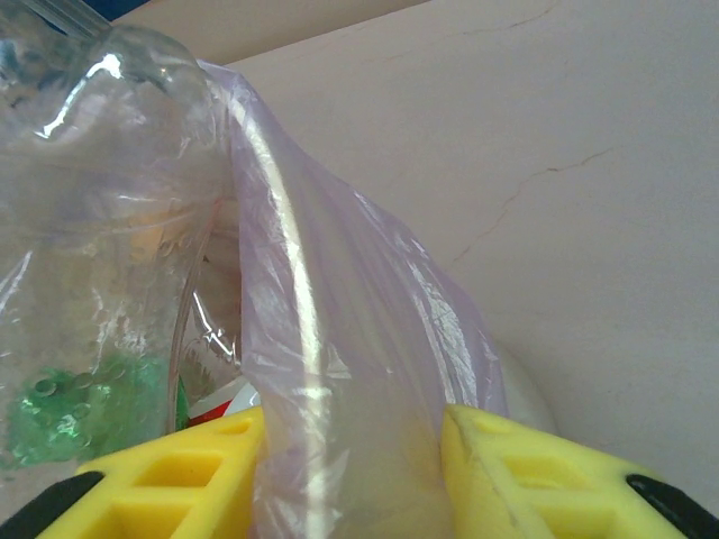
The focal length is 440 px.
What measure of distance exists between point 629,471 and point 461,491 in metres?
0.027

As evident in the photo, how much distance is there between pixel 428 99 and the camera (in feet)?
1.516

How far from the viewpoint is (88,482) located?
0.203 ft

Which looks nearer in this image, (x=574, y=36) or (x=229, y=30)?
(x=574, y=36)

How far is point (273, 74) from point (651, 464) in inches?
24.50

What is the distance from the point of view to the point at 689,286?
0.290 metres

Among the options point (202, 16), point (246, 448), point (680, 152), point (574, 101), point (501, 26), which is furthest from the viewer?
point (202, 16)

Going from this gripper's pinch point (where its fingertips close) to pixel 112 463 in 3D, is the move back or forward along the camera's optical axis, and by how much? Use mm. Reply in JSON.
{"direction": "back", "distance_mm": 27}

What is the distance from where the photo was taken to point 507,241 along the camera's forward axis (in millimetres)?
367

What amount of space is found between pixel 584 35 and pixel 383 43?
0.229 metres

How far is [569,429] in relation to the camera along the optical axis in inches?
11.84

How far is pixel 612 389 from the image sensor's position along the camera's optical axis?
295 millimetres

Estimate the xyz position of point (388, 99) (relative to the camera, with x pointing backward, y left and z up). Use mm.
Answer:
(-493, -34, 191)

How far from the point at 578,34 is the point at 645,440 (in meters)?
0.339

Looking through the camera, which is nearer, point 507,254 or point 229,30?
point 507,254

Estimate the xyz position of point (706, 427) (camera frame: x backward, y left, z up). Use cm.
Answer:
(-26.2, -20.9, -9.5)

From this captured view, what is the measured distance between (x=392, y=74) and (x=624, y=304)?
347mm

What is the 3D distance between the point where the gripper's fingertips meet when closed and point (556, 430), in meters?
0.262

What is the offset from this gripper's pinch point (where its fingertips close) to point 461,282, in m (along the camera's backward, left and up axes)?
(-0.285, -0.088, 0.023)

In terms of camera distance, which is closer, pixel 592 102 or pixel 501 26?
pixel 592 102

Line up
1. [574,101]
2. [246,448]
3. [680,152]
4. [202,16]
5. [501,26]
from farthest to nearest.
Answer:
1. [202,16]
2. [501,26]
3. [574,101]
4. [680,152]
5. [246,448]

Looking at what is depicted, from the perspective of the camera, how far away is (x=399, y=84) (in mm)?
491

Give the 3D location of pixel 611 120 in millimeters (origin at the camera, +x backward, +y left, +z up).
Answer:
(-351, -204, 119)

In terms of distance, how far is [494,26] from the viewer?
44.4 centimetres

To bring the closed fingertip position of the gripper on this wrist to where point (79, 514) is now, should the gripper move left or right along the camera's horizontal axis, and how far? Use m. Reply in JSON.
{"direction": "left", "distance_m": 0.036}

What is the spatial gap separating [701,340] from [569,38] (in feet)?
0.921

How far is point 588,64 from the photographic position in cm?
37.7
